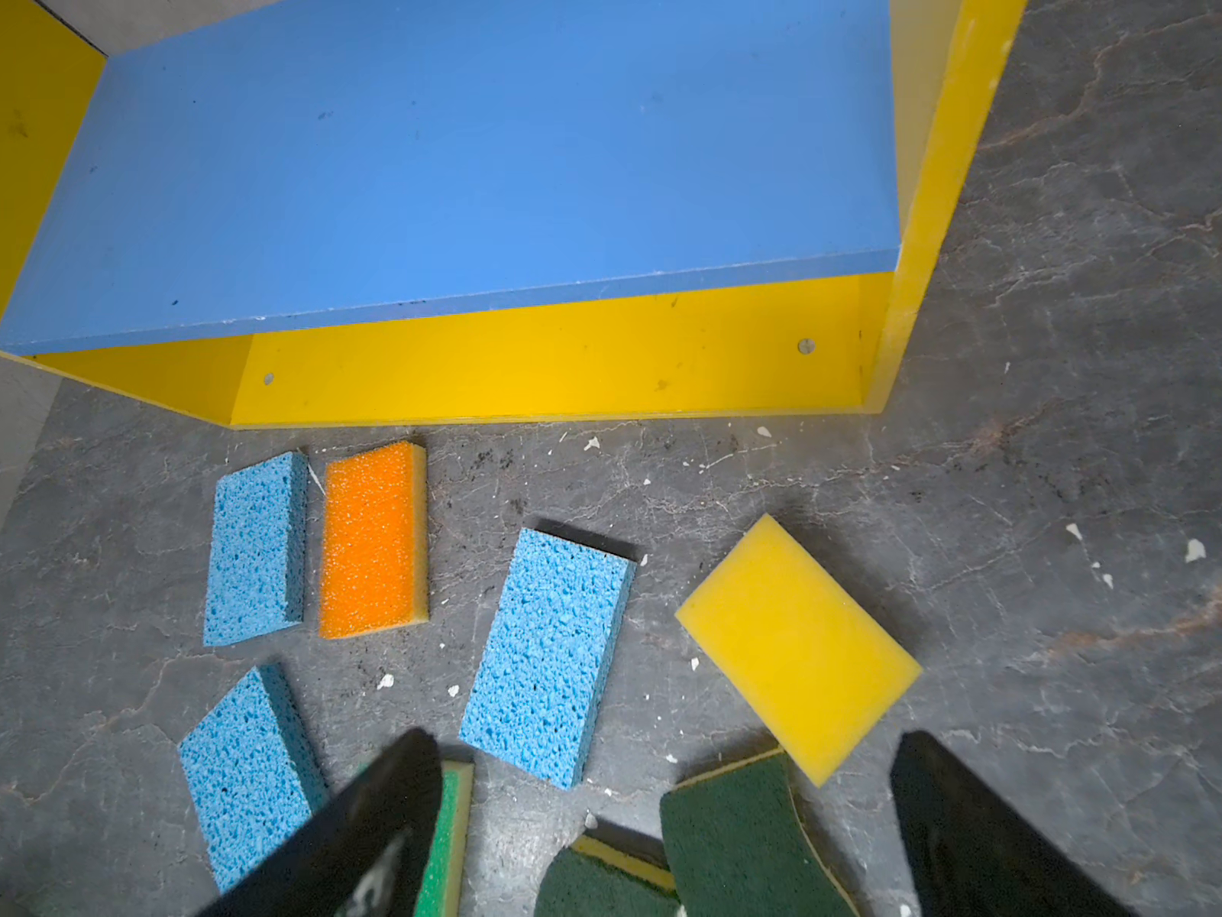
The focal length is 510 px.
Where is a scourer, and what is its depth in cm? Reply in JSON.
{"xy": [800, 647], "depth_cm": 24.8}
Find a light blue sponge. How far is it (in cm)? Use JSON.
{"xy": [560, 609], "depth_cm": 30.2}
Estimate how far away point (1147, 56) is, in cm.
30.1
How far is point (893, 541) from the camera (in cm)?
27.5
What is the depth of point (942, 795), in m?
0.078
